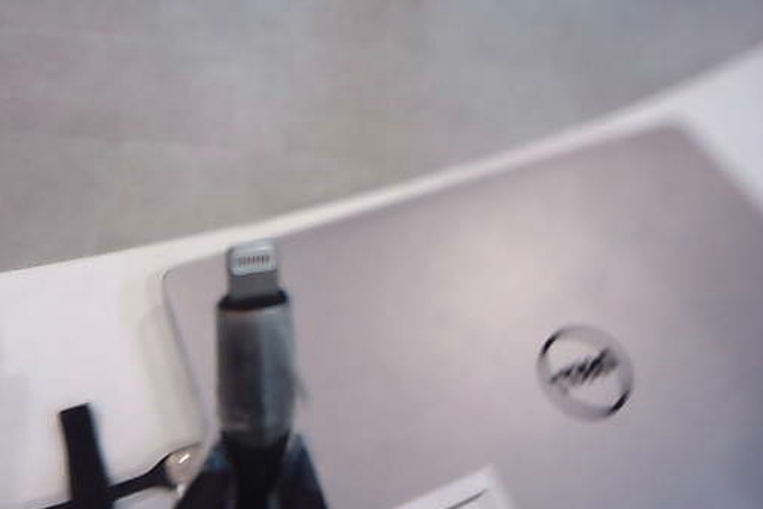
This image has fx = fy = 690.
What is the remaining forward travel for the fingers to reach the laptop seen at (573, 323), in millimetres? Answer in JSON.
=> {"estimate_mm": 189}
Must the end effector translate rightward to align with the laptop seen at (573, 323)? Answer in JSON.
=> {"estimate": true}
